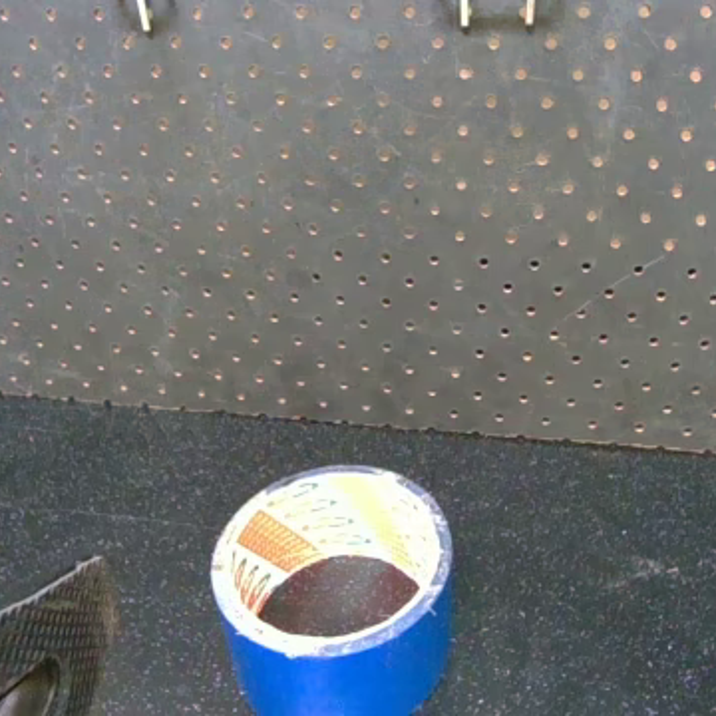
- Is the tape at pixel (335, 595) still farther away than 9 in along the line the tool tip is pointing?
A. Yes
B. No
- B
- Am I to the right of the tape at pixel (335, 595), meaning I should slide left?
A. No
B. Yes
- B
